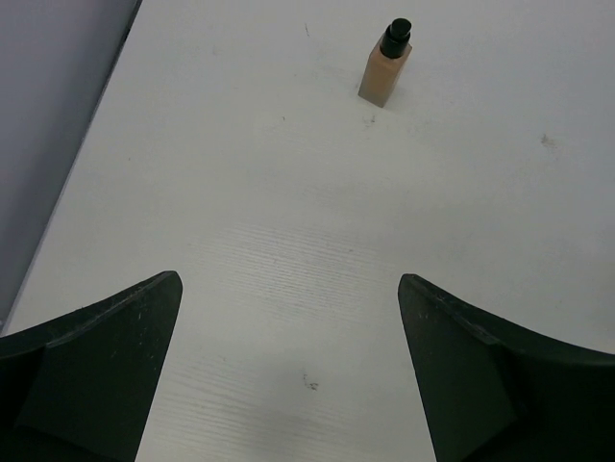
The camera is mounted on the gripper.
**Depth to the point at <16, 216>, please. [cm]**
36.0 centimetres.

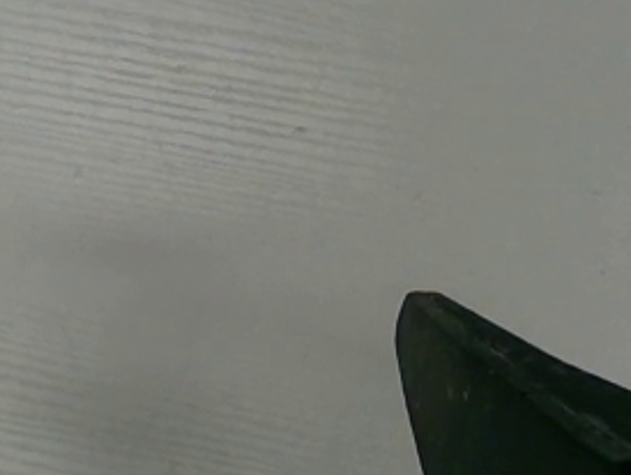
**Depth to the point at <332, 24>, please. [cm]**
30.1 centimetres.

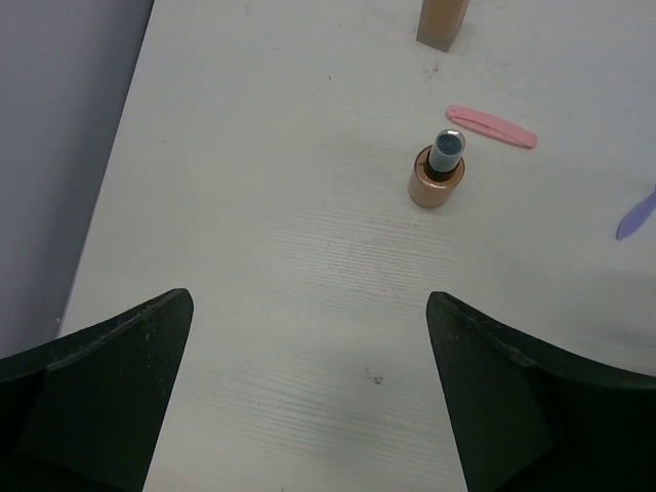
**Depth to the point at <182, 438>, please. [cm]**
33.0 centimetres.

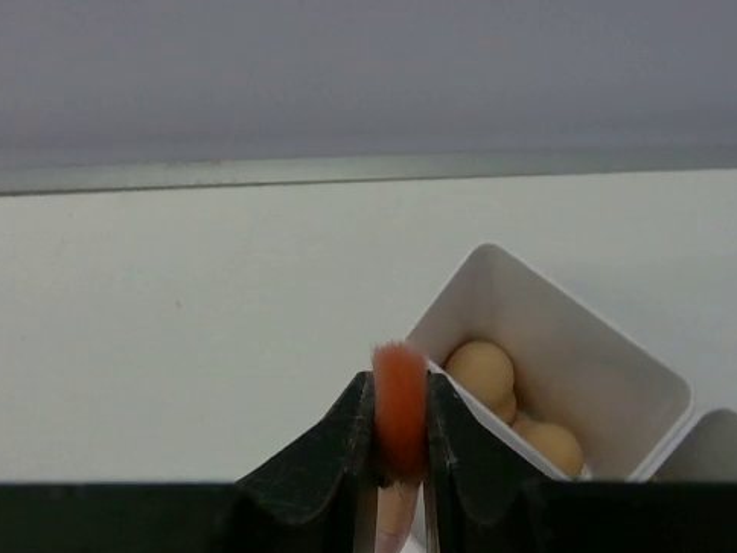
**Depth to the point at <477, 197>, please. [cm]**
40.0 centimetres.

